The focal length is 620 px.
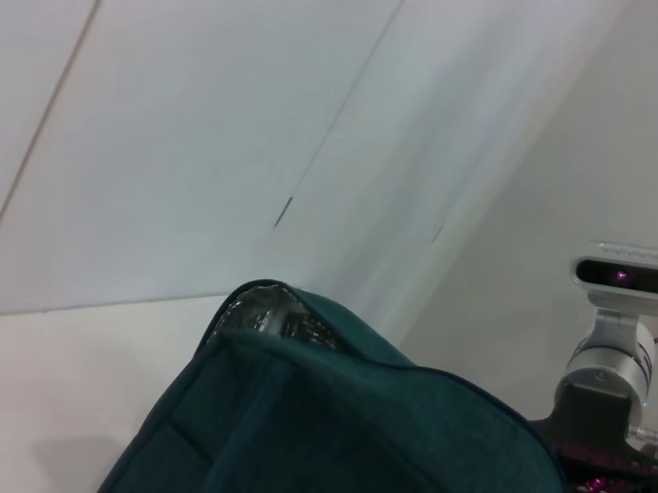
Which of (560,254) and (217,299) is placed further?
(560,254)

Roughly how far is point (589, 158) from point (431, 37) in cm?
100.3

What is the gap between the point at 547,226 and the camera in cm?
172.6

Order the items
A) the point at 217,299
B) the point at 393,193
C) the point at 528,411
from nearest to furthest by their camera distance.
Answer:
1. the point at 217,299
2. the point at 393,193
3. the point at 528,411

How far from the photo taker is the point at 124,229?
1.886 ft

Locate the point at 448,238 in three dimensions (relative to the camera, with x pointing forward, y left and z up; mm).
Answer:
(1579, -318, 28)

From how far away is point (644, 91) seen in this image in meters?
1.60

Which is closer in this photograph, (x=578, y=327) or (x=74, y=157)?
(x=74, y=157)

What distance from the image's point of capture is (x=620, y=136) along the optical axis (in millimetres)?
1636

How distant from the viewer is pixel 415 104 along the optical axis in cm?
92.6

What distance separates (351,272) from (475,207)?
0.60m

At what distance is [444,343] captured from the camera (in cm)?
184.8

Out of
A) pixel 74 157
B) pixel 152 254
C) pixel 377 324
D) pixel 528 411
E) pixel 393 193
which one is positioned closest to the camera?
pixel 74 157

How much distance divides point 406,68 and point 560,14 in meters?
0.57

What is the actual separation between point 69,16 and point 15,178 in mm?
121

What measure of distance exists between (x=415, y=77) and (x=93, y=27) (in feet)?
1.75

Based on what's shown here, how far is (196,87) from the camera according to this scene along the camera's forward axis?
54.5 cm

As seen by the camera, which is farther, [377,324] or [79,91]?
[377,324]

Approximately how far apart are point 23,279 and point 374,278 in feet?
2.77

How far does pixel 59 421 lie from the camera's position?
44.4 cm

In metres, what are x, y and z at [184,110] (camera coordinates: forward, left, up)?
(0.549, 0.120, 0.122)

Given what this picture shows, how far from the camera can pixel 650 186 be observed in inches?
63.85

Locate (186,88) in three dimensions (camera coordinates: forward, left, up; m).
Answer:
(0.536, 0.116, 0.138)
